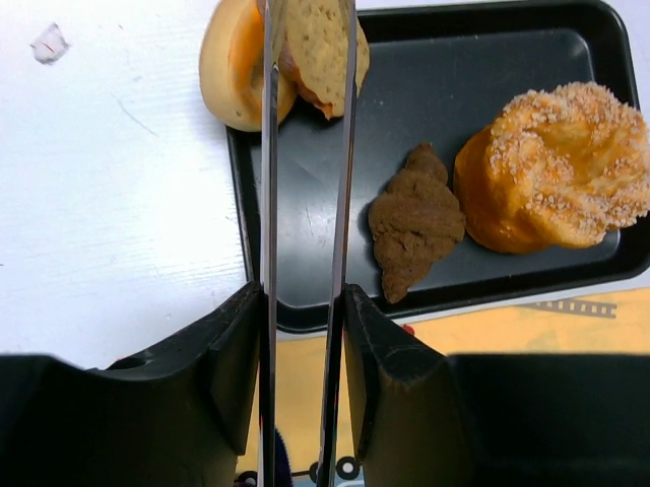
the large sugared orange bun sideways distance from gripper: 18.6 centimeters to the right
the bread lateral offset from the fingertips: 0.8 centimeters to the right
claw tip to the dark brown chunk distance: 15.2 centimeters
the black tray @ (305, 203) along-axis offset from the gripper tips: 14.8 centimeters
